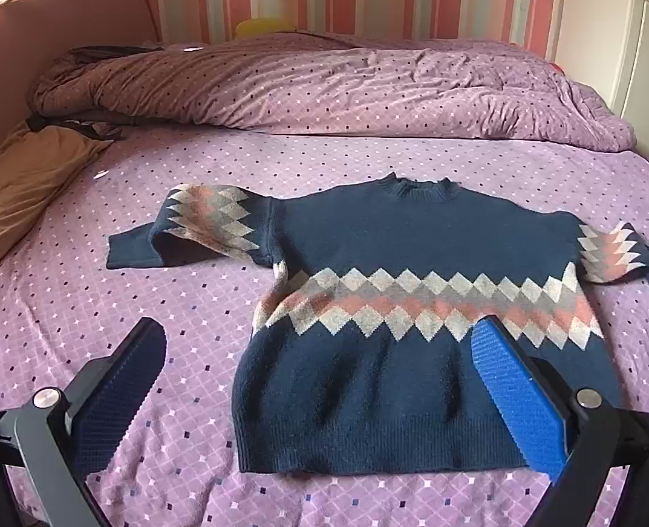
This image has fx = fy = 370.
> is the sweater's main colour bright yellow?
No, it's dark navy blue.
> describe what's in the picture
A navy sweater with a zigzag band is laid flat on a purple bed sheet, with a bunched-up duvet behind it and gripper fingers in the foreground.
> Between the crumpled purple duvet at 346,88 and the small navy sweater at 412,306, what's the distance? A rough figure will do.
675 mm.
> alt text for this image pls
A patterned sweater lies spread out on a bed between two gripper fingers.
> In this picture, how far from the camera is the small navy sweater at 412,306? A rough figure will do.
524 mm.
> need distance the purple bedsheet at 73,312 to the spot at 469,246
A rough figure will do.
687 mm.
